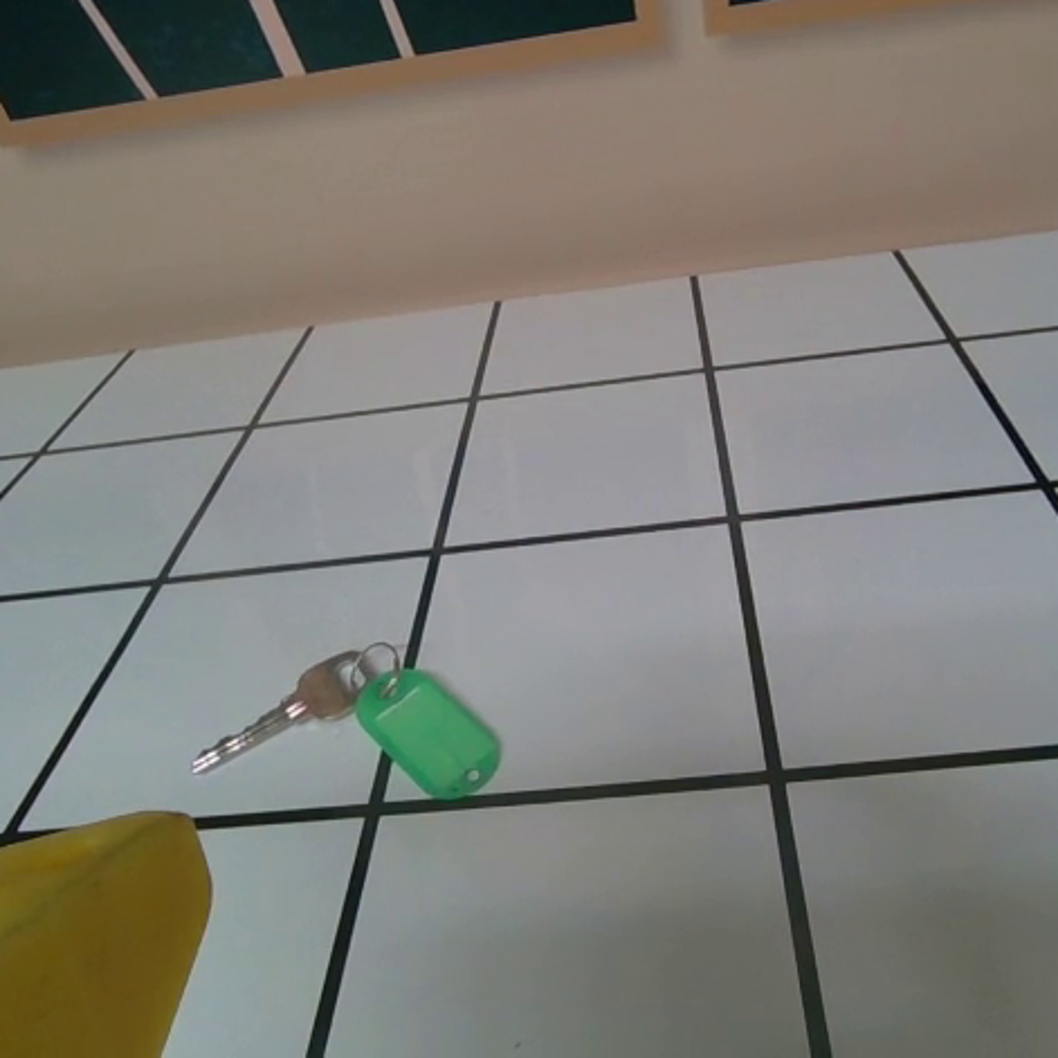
[request] open gripper how much for the green key?
[reply] roughly 23 millimeters
